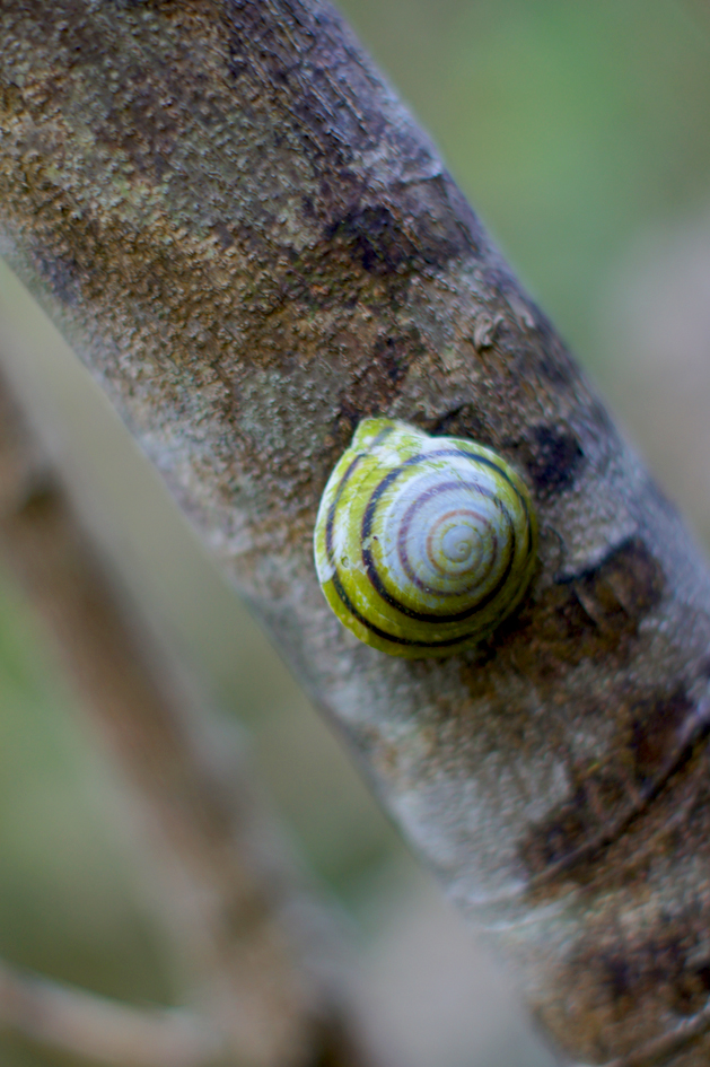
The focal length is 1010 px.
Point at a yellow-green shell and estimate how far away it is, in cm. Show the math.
Pixel: (422, 541)
Opposite edges: (386, 419), (454, 652)
Apparent size = sqrt((454 - 386)^2 + (652 - 419)^2) = 243 px
Real size ≈ 2.2 cm
Distance from the camera = focal length * real size / apparent size = 1010 * 2.2 / 243 = 9.1 cm
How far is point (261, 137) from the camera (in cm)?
8.5
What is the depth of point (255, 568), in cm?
10.0
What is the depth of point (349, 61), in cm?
9.0
